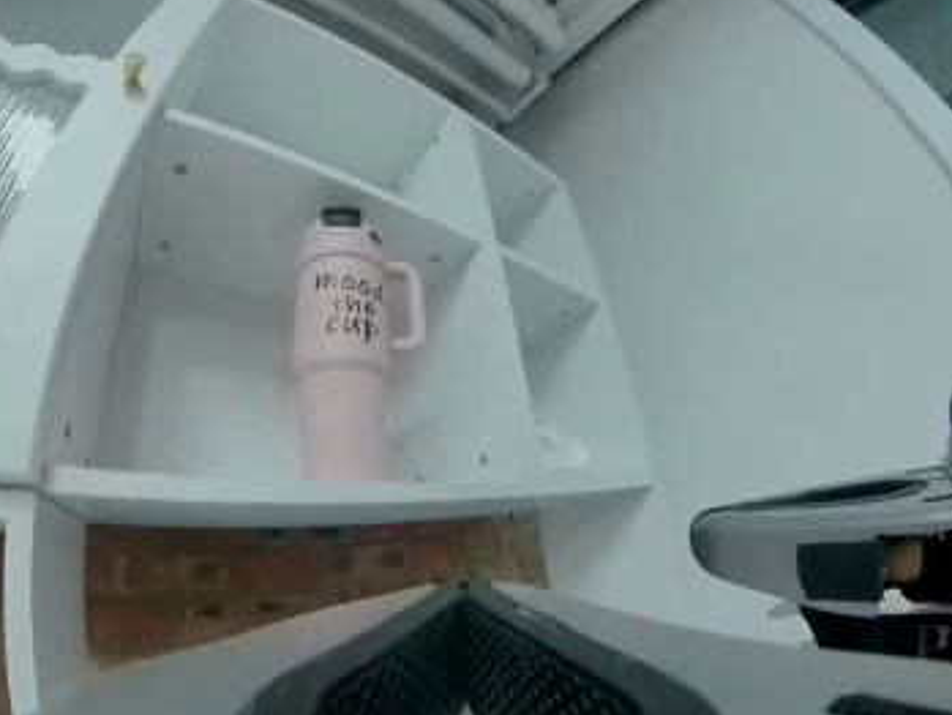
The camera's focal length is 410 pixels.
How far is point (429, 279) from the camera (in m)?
0.56
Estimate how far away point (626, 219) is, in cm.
102.3
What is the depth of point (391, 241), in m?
0.48
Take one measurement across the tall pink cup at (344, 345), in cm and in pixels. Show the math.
True size ≈ 11.1 cm
Edge pixels: (293, 345), (413, 345)
Apparent size = 413 − 293 = 120 px
